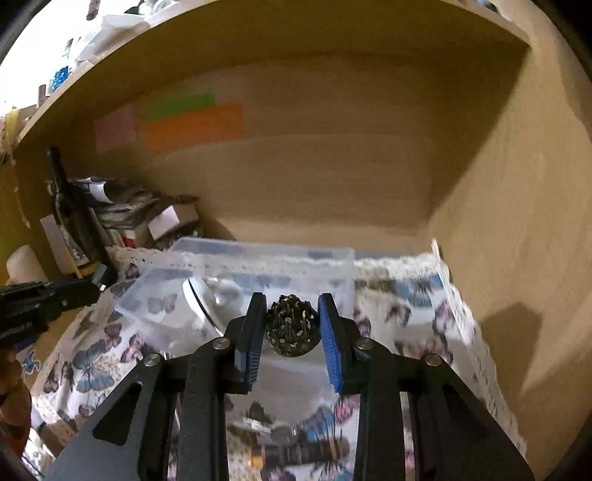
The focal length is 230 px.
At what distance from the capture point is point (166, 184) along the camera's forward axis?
378 millimetres

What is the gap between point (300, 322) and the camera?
0.105 meters

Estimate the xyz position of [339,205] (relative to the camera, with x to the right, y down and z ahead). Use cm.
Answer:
(7.7, -6.5, 35.7)

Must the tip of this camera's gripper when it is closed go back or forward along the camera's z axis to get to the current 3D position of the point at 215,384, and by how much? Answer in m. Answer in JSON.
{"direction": "back", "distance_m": 0.073}

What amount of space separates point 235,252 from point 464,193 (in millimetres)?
321

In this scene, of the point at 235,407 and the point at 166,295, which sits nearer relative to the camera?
the point at 235,407

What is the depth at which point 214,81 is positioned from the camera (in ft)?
0.894

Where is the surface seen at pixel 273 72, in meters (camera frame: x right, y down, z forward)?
(-0.025, -0.250, 0.259)

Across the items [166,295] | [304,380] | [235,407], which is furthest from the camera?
[166,295]

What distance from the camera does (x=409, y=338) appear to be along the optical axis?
22.6 centimetres

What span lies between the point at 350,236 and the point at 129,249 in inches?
15.38

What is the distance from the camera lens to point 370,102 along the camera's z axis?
10.33 inches

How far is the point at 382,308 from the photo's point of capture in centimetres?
26.8

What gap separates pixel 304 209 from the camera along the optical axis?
0.370m

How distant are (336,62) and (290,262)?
30.5 cm

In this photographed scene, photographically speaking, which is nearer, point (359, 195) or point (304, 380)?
point (304, 380)

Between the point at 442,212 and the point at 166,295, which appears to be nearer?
the point at 442,212

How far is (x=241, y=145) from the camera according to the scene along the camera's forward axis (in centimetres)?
32.8

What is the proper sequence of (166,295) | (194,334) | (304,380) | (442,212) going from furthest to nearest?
(166,295) > (442,212) > (194,334) > (304,380)

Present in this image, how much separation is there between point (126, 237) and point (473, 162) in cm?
52.5

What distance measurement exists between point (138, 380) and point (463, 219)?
32.2 cm

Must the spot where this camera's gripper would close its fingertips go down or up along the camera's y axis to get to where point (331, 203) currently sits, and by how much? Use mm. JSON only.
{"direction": "up", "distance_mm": 104}

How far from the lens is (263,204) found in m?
0.375

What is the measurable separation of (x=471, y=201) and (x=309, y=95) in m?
0.255

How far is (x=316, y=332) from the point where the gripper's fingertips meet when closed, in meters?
0.027

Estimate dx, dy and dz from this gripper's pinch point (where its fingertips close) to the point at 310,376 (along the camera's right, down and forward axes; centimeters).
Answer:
(1.9, 9.4, 7.2)

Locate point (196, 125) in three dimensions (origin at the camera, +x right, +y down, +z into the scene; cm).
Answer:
(-15.6, -19.8, 31.6)
